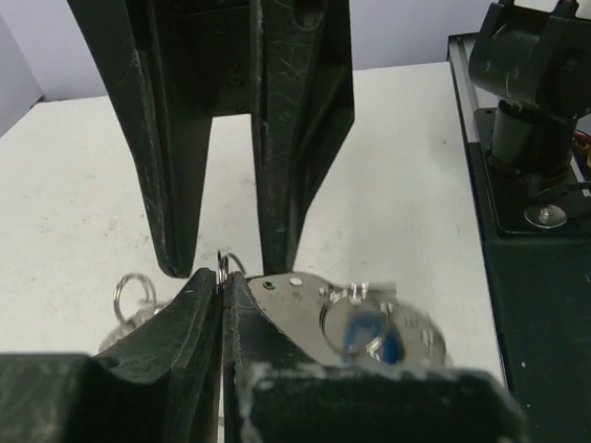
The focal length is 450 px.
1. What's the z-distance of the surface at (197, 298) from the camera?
approx. 0.11 meters
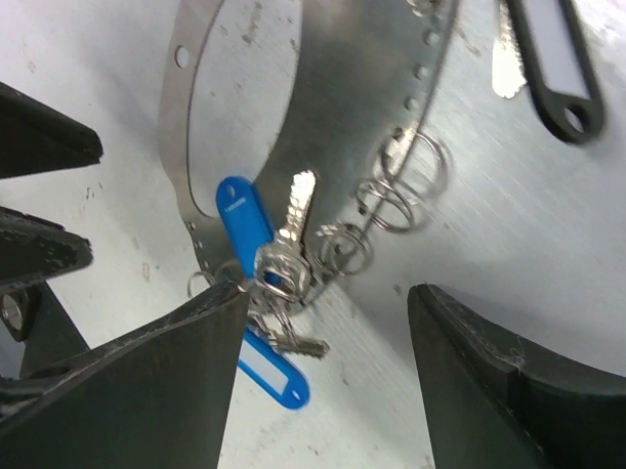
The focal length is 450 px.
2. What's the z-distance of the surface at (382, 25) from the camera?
approx. 0.14 meters
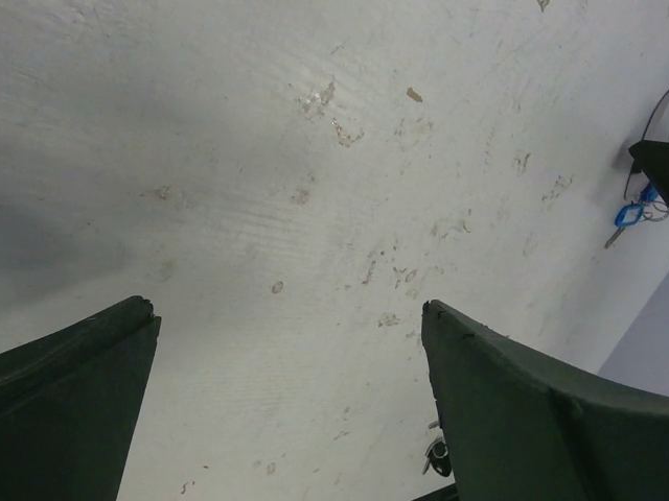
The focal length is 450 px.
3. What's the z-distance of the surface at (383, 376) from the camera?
approx. 0.32 meters
